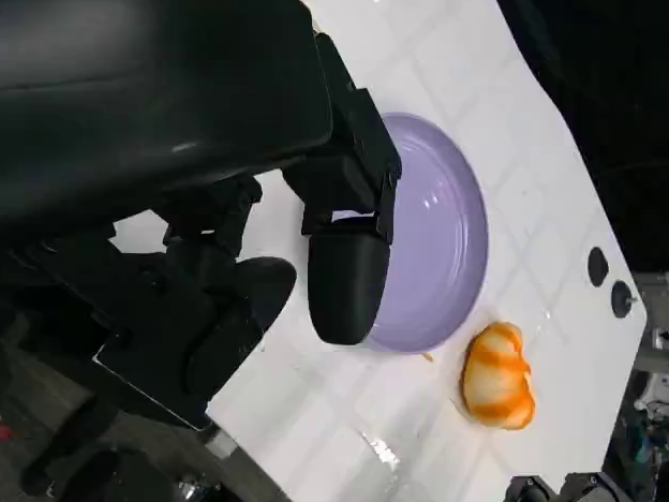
closer to camera (the spot at (621, 210) vs the spot at (617, 386)): the spot at (617, 386)
the spot at (657, 363) camera range: 121.0 cm
the spot at (614, 250) observed depth: 64.2 cm
estimated depth of the spot at (64, 447): 83.2 cm
further back: the spot at (591, 250) or the spot at (445, 393): the spot at (591, 250)
3D distance between the spot at (445, 393) and the spot at (591, 250): 35.0 cm
